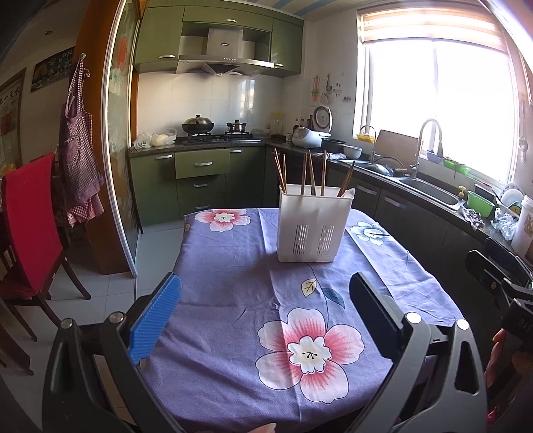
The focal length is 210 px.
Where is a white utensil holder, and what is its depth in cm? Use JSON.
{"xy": [315, 225], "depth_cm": 39.5}
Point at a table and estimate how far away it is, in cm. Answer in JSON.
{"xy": [233, 300], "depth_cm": 33.5}
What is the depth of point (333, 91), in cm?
165.6
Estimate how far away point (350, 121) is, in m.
1.599
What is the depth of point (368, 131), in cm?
156.5
